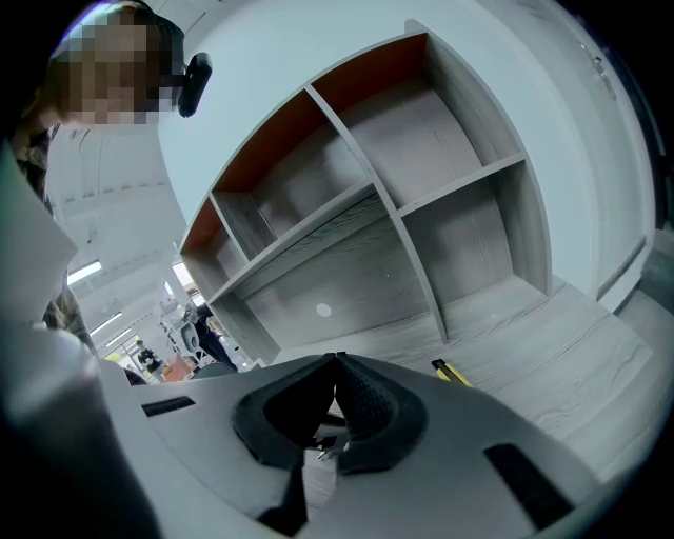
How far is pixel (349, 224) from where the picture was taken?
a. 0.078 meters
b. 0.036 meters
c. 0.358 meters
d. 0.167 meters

c. 0.358 meters

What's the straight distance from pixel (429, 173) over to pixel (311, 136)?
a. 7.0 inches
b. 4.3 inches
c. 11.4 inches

c. 11.4 inches

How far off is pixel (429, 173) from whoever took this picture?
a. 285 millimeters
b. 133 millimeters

a. 285 millimeters

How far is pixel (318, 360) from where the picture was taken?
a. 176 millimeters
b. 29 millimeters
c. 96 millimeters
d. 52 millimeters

c. 96 millimeters

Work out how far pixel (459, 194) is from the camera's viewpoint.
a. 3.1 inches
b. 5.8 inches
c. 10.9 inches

c. 10.9 inches

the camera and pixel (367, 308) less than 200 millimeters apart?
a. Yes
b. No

b. No

